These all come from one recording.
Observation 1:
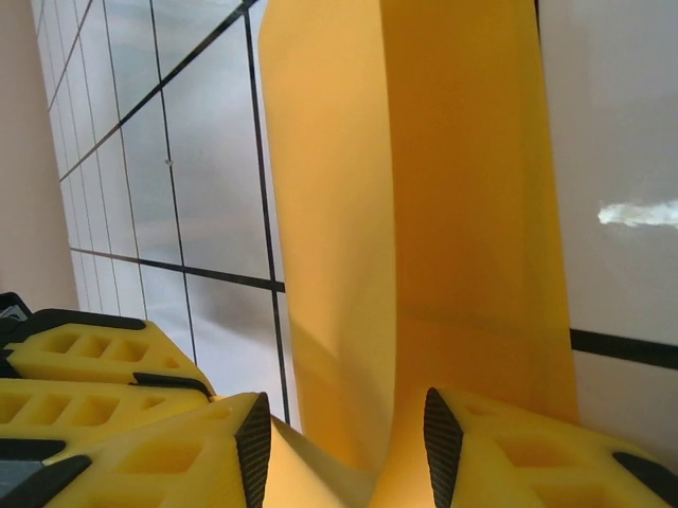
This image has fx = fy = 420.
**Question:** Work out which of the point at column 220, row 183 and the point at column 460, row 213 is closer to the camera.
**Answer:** The point at column 460, row 213

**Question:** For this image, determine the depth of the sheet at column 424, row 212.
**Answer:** 9 centimeters

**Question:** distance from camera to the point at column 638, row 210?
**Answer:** 6 centimeters

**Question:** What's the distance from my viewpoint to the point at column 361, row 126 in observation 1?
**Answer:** 11 centimeters

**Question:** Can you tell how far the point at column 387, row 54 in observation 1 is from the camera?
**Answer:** 9 centimeters

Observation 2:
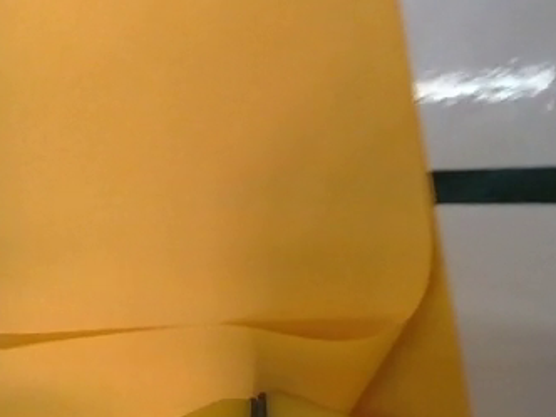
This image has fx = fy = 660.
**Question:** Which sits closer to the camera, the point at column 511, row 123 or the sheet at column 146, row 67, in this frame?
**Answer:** The point at column 511, row 123

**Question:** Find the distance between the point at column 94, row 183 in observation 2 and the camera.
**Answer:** 10 centimeters

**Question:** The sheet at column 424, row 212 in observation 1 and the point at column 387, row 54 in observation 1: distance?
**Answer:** 4 centimeters

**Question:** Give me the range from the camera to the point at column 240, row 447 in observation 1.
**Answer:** 7 centimeters

